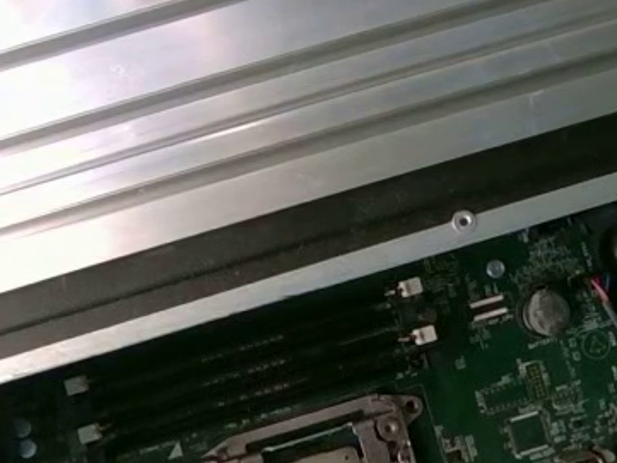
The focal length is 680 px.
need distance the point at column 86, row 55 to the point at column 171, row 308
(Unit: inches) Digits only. 8.7
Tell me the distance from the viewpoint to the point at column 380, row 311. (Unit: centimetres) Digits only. 28.7
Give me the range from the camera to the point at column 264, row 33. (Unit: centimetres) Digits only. 32.5
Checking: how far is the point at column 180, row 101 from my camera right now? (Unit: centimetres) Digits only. 32.3
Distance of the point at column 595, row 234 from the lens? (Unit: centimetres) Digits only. 30.7
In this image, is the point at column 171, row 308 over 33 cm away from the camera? No
